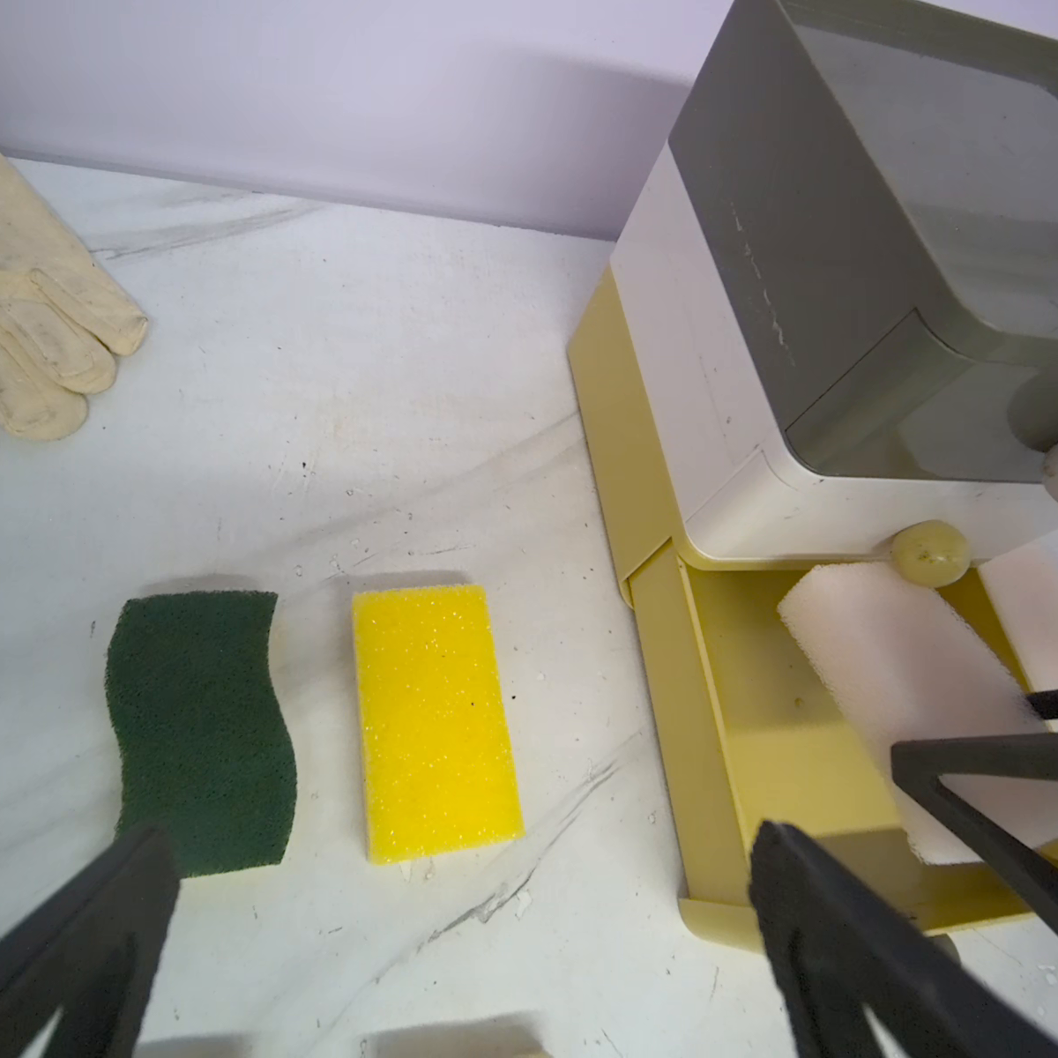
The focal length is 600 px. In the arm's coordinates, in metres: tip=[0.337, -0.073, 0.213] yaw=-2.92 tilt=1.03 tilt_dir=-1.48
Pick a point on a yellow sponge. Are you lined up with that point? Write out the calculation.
Yellow sponge: at (434, 724)
Spot straight below the gripper: (373, 889)
Error right in the picture ≈ 0.021 m
Error up in the picture ≈ 0.063 m
Picture right, in the arm's axes = (cos(yaw), sin(yaw)) = (cos(-2.92), sin(-2.92)) = (-0.976, -0.220)
Picture up, in the arm's axes = (-sin(yaw), cos(yaw)) = (0.220, -0.976)
Move = error right * picture right + error up * picture up = 0.021 * (-0.976, -0.220) + 0.063 * (0.220, -0.976) = (-0.007, -0.066) m
Target = tip + move = (0.337, -0.073) + (-0.007, -0.066) = (0.330, -0.139) m
Distance to move = sqrt((-0.007)^2 + (-0.066)^2) = 0.066 m
Lined up (within 0.02 m)? 0.066 >= 0.02, so no
